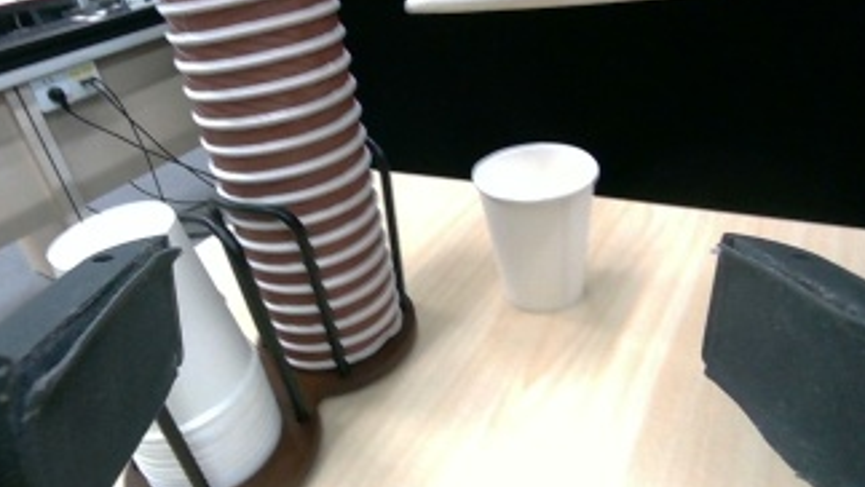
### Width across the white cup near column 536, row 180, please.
about 0.060 m

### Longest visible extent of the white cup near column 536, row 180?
about 0.105 m

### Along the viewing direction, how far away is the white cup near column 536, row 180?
about 0.379 m

